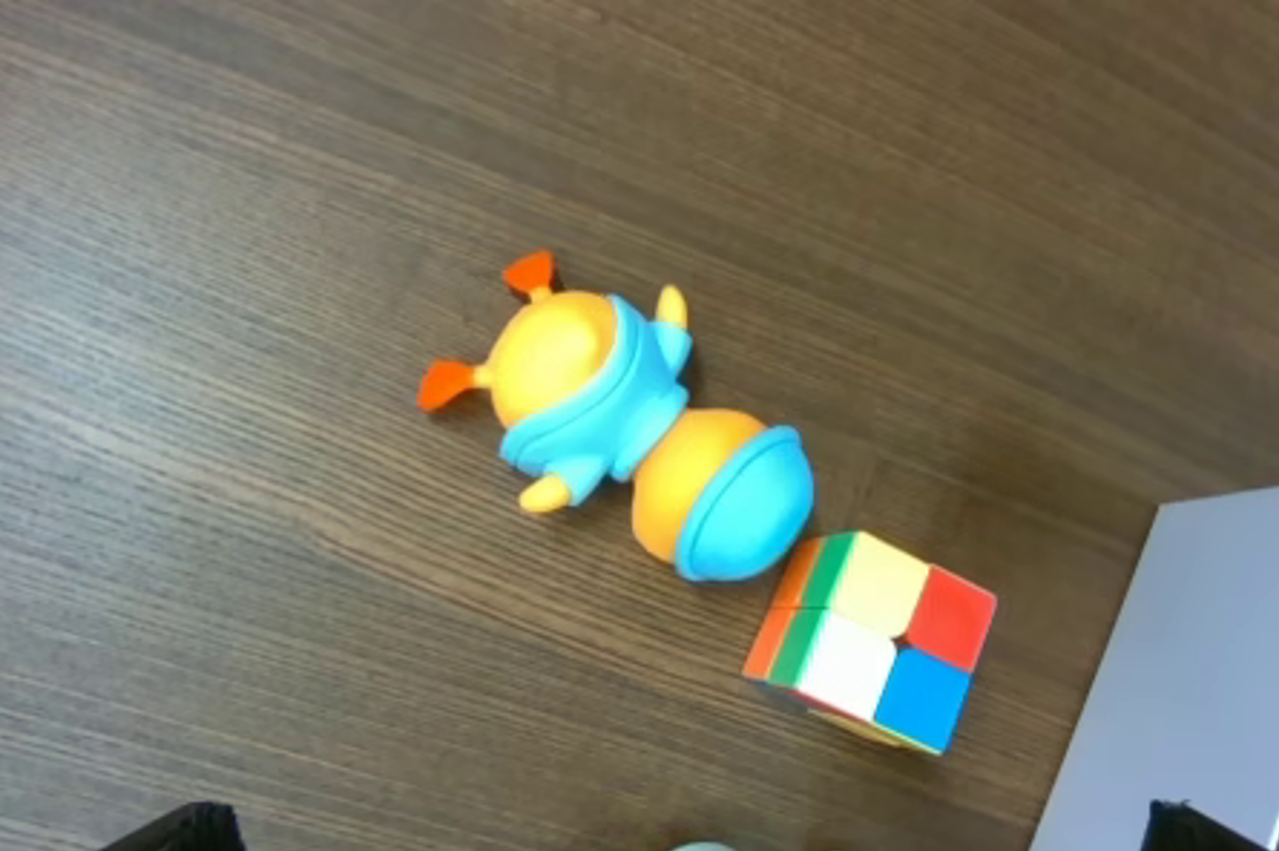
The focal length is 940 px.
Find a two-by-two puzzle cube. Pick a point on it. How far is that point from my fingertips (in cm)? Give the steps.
Where the fingertips would meet: at (685, 849), depth ≈ 9.5 cm
Two-by-two puzzle cube: at (875, 628), depth ≈ 26.5 cm
Forward = object depth − fingertip depth = 26.5 − 9.5 = 17.0 cm
Right of the fingertips ≈ 5.2 cm
Down from the fingertips ≈ -0.3 cm
Straight-line distance = √(forward² + right² + down²) = √(17.0² + 5.2² + (-0.3)²) = 17.8 cm
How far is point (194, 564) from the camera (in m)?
0.267
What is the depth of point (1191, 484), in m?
0.360
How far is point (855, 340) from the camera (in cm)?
32.9
